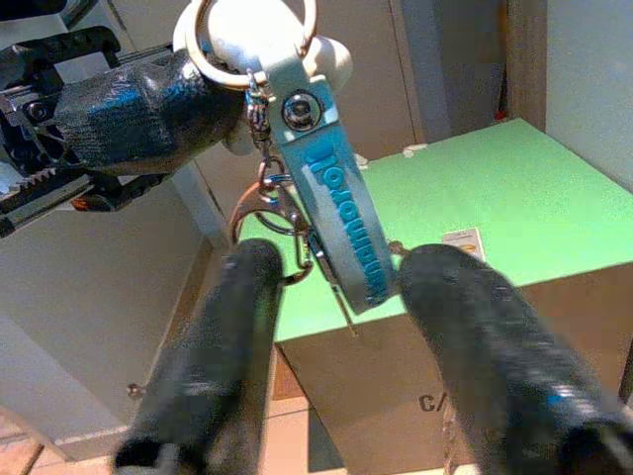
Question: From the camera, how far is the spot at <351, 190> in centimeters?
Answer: 10 centimeters

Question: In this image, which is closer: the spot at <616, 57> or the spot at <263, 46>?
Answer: the spot at <263, 46>

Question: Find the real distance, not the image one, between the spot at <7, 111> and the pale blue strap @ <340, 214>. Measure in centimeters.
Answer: 11 centimeters

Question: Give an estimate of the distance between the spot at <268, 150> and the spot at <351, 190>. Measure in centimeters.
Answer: 2 centimeters

